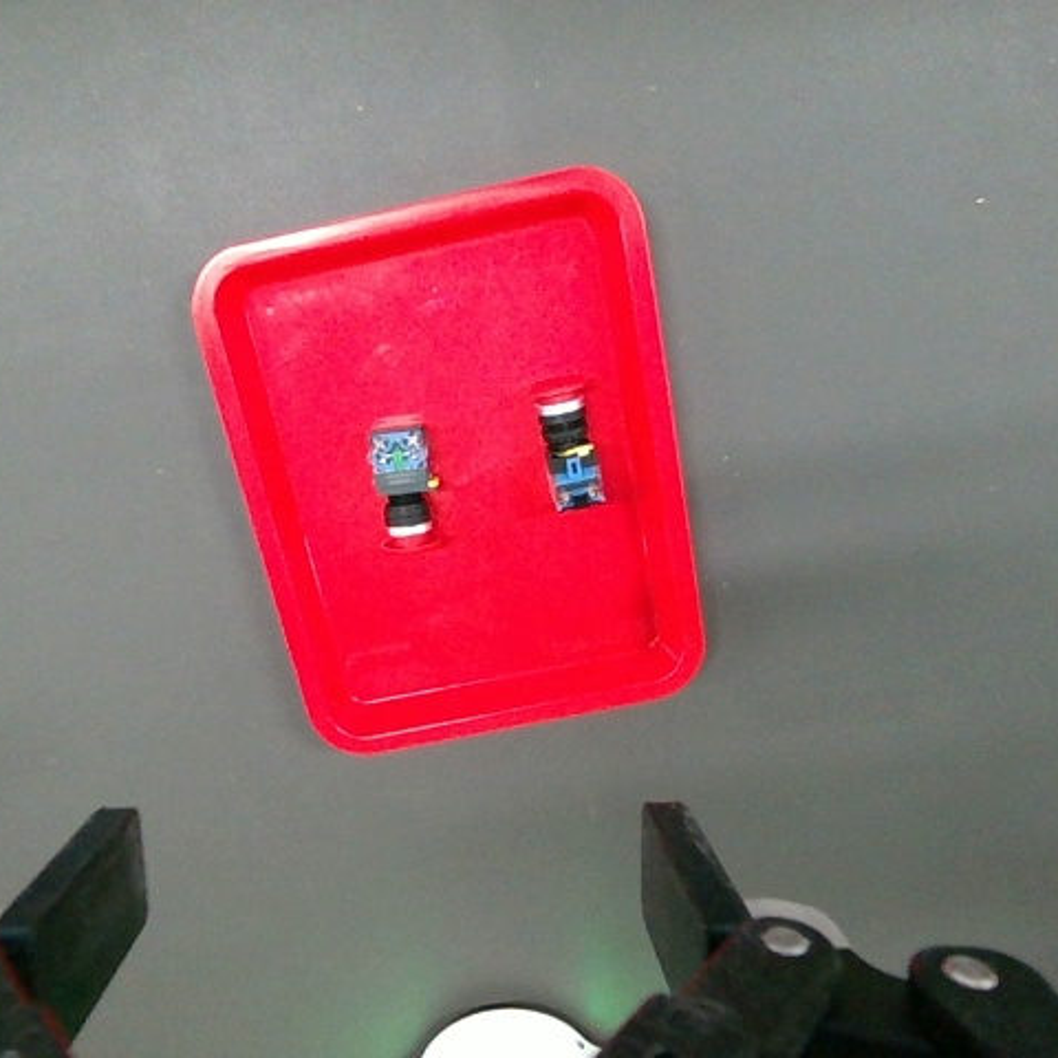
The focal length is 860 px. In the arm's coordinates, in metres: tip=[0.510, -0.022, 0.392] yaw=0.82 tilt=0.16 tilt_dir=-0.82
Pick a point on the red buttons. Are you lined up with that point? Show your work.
Red buttons: at (402, 483)
Going straight down, the gripper lands at: (440, 481)
Error right in the image ≈ -0.022 m
Error up in the image ≈ 0.005 m
Image right, in the arm's axes = (cos(yaw), sin(yaw)) = (cos(0.82), sin(0.82)) = (0.682, 0.731)
Image up, in the arm's axes = (-sin(yaw), cos(yaw)) = (-0.731, 0.682)
Move = error right × image right + error up × image up = -0.022 × (0.682, 0.731) + 0.005 × (-0.731, 0.682) = (-0.019, -0.013) m
New position = tip + move = (0.510, -0.022) + (-0.019, -0.013) = (0.491, -0.035) m
Distance to move = √((-0.019)² + (-0.013)²) = 0.023 m
Lined up (within 0.02 m)? 0.023 ≥ 0.02, so no
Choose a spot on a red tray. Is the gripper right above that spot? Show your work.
Red tray: at (466, 642)
Going straight down, the gripper lands at: (440, 481)
Error right in the image ≈ 0.015 m
Error up in the image ≈ -0.112 m
Image right, in the arm's axes = (cos(yaw), sin(yaw)) = (cos(0.82), sin(0.82)) = (0.682, 0.731)
Image up, in the arm's axes = (-sin(yaw), cos(yaw)) = (-0.731, 0.682)
Move = error right × image right + error up × image up = 0.015 × (0.682, 0.731) + (-0.112) × (-0.731, 0.682) = (0.092, -0.065) m
New position = tip + move = (0.510, -0.022) + (0.092, -0.065) = (0.602, -0.087) m
Distance to move = √(0.092² + (-0.065)²) = 0.113 m
Lined up (within 0.02 m)? 0.113 ≥ 0.02, so no
